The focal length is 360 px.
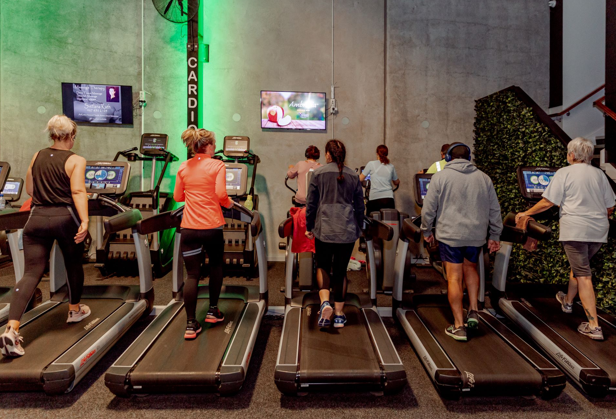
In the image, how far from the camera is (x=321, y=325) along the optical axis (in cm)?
277

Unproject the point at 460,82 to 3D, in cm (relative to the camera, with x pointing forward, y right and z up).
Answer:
(610, 257, 214)

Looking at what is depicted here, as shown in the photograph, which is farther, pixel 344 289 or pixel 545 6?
pixel 545 6

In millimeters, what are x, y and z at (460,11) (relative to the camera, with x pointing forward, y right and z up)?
(6065, 2546, 3311)

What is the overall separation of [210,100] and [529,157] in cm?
473

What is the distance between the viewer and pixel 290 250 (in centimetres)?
341

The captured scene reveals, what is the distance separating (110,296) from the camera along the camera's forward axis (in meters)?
3.48

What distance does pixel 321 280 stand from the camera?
113 inches

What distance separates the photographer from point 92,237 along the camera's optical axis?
5890mm

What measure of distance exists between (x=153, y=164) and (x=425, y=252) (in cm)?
439

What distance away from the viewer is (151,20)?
591 cm

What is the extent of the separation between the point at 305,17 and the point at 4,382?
5.94m

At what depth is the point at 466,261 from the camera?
112 inches

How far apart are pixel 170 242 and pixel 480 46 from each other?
593 cm

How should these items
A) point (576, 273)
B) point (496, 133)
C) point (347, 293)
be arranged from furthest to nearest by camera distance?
point (496, 133) > point (347, 293) > point (576, 273)

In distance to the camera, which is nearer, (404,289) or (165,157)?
(404,289)

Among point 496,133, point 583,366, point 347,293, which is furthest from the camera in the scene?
point 496,133

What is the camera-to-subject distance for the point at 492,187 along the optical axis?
2.81 m

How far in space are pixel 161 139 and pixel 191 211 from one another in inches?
121

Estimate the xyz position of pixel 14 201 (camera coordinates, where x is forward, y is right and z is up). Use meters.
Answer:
(5.41, -4.32, 0.12)

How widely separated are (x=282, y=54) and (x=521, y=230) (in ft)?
15.2

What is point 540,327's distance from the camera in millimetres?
2915

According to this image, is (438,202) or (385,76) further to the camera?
(385,76)
